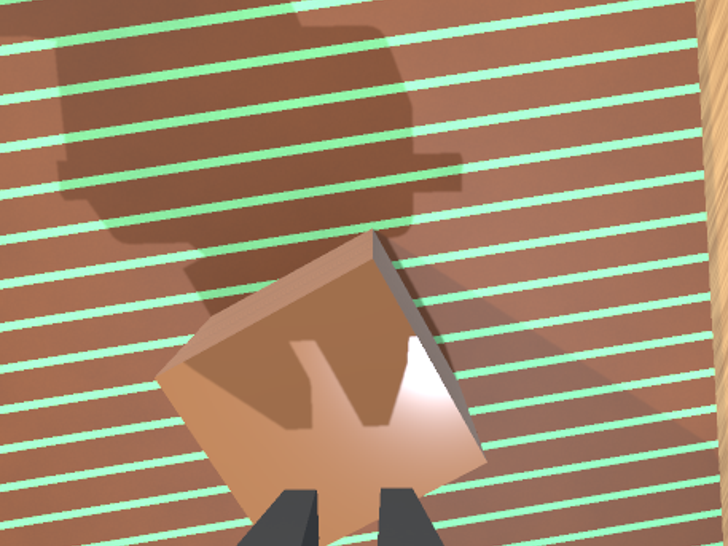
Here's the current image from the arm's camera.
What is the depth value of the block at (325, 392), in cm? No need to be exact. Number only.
16
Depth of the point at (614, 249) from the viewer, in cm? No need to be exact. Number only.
21
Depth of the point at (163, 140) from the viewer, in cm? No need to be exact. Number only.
21
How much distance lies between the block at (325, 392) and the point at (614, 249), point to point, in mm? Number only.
106
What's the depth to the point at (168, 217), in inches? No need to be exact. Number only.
8
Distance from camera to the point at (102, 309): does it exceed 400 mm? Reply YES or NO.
NO.
